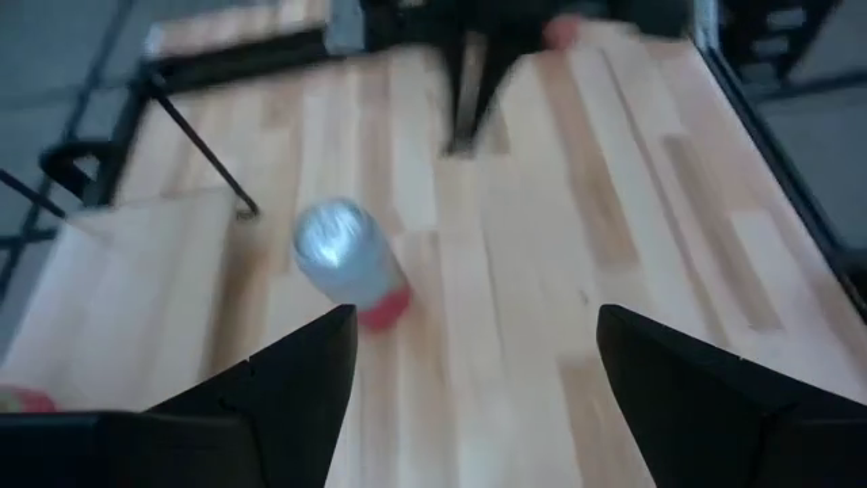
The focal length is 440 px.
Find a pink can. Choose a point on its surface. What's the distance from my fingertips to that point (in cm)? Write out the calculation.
Where the fingertips would meet: pixel (478, 325), depth ≈ 11.0 cm
Pink can: pixel (346, 258), depth ≈ 30.7 cm
Ahead = object depth − fingertip depth = 30.7 − 11.0 = 19.7 cm
Right of the fingertips ≈ -7.4 cm
Down from the fingertips ≈ -1.3 cm
Distance = √(ahead² + right² + down²) = √(19.7² + (-7.4)² + (-1.3)²) = 21.1 cm
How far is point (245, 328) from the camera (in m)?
0.414
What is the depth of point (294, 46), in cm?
62.3
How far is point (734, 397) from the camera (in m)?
0.064
